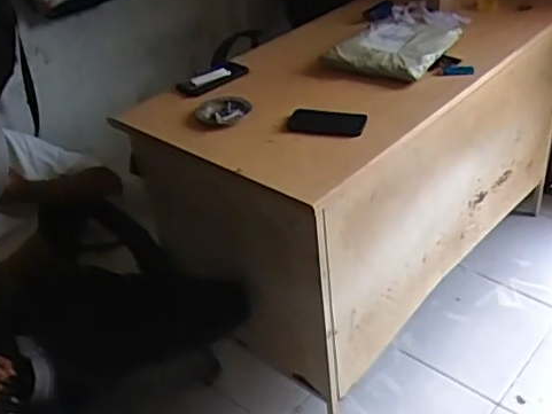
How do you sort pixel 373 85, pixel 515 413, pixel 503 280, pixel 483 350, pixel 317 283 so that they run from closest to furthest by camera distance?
pixel 317 283 < pixel 373 85 < pixel 515 413 < pixel 483 350 < pixel 503 280

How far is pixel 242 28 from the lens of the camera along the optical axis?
6.837ft

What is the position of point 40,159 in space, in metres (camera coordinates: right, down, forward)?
(-0.529, -0.106, 1.512)

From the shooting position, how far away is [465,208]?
1.646 meters

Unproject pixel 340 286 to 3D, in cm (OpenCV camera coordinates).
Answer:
(13.0, 15.9, 127.5)

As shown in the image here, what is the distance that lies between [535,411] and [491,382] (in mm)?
132

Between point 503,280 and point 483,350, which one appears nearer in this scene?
point 483,350

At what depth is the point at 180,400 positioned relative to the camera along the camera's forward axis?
1630 mm

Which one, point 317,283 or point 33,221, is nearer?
point 317,283

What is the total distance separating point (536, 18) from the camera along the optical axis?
1645mm

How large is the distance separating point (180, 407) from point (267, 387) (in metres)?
0.221

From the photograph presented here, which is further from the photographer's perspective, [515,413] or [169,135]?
[515,413]

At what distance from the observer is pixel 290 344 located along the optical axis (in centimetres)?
138.7

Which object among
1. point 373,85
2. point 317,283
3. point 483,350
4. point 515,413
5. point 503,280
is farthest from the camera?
point 503,280

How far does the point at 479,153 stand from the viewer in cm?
159.7

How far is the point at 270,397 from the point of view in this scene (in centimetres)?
160.4

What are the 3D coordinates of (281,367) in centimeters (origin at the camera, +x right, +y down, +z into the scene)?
(1.4, 36.3, 144.7)

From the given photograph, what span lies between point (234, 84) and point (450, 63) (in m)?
0.492

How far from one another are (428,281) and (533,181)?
61.1 centimetres

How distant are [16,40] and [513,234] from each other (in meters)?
1.504

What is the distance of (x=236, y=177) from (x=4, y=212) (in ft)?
1.882

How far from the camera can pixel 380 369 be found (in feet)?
5.369

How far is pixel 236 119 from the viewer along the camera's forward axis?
1302mm
